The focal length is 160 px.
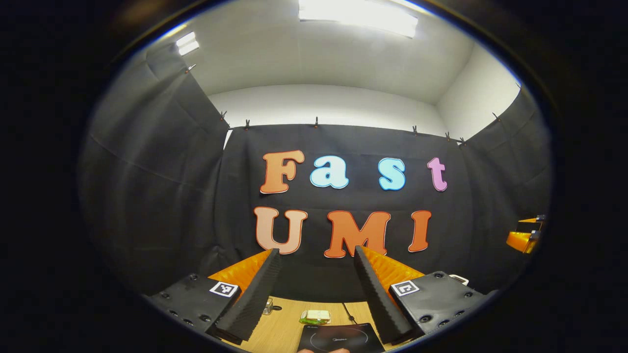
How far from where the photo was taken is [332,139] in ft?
3.155

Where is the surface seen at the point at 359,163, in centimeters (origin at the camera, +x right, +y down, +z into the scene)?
(26.5, -9.5, 87.8)

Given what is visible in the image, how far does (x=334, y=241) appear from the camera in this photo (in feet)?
2.380

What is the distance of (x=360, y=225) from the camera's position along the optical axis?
741 mm

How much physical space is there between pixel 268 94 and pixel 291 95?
0.409 metres

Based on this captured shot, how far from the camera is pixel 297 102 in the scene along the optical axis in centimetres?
207.4

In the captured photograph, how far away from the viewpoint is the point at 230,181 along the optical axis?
0.893 m

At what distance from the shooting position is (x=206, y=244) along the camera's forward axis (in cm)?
63.3

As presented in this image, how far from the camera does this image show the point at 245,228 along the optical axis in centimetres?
81.0

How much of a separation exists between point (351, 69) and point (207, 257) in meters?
2.829

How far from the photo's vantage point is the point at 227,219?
804 millimetres

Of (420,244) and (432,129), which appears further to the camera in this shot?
(432,129)

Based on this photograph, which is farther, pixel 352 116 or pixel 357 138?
pixel 352 116

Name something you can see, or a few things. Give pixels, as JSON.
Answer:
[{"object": "induction cooktop", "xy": [339, 338]}]

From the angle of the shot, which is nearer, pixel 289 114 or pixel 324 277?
pixel 324 277

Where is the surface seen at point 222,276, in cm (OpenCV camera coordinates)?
(-6.6, 8.1, 7.7)

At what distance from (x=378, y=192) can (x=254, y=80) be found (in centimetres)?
282.5

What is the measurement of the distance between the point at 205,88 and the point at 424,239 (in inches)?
159.75
